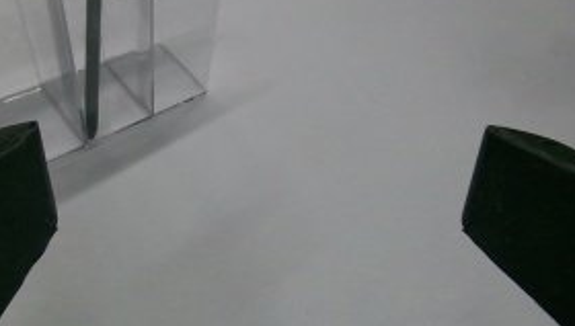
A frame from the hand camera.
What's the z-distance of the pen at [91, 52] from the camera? That's 191 mm.
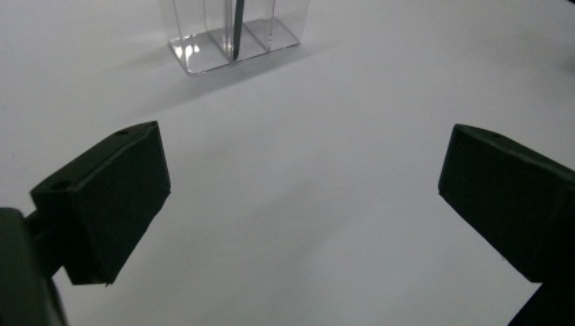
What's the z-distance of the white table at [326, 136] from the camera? That's 246 mm.
